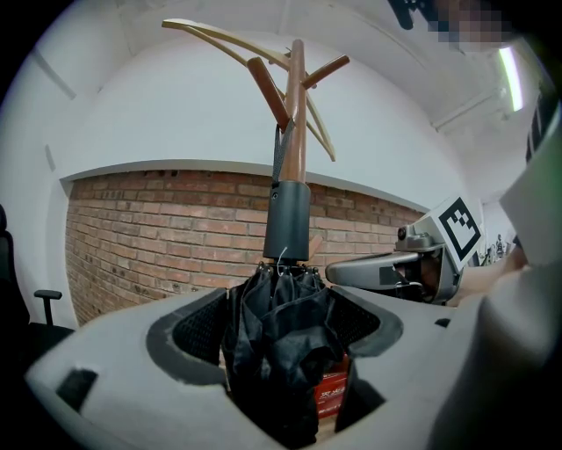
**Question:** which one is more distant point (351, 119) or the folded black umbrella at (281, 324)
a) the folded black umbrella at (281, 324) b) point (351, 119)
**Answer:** b

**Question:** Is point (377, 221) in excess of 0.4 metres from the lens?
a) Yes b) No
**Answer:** a

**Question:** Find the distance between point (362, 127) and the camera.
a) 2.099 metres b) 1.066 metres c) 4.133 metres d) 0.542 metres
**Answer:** d

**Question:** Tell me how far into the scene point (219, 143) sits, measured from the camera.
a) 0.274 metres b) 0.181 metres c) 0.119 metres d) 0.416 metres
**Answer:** d

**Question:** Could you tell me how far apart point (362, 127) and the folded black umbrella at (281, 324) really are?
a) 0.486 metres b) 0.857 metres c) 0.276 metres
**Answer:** b

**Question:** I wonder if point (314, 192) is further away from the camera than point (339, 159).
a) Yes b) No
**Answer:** a

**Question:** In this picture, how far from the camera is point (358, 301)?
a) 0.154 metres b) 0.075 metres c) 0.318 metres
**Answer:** b

